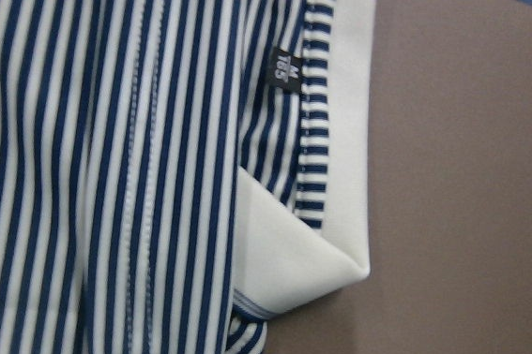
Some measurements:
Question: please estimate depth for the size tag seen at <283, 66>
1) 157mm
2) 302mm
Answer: 1) 157mm

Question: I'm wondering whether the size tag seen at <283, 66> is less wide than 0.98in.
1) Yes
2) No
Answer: 1) Yes

